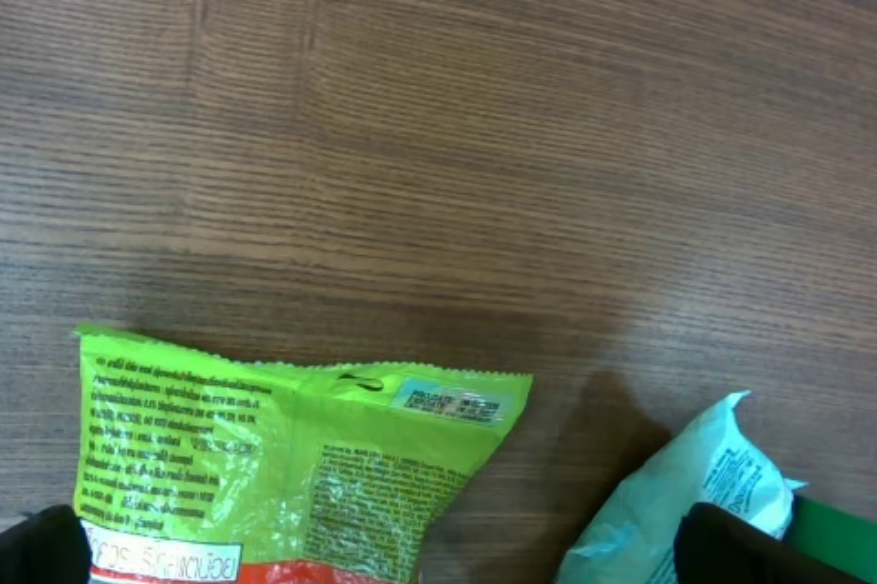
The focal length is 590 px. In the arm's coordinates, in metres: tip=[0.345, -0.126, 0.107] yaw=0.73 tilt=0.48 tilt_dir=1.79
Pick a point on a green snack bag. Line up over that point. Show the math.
Green snack bag: pixel (272, 473)
Going straight down, the gripper lands at: (310, 425)
Offset right in the image ≈ -0.011 m
Offset up in the image ≈ -0.014 m
Image right, in the arm's axes = (cos(yaw), sin(yaw)) = (cos(0.73), sin(0.73)) = (0.745, 0.667)
Image up, in the arm's axes = (-sin(yaw), cos(yaw)) = (-0.667, 0.745)
Move = offset right × image right + offset up × image up = -0.011 × (0.745, 0.667) + (-0.014) × (-0.667, 0.745) = (0.001, -0.018) m
Target = tip + move = (0.345, -0.126) + (0.001, -0.018) = (0.346, -0.144) m
Distance to move = √(0.001² + (-0.018)²) = 0.018 m
Already lined up (within 0.02 m)? 0.018 < 0.02, so yes
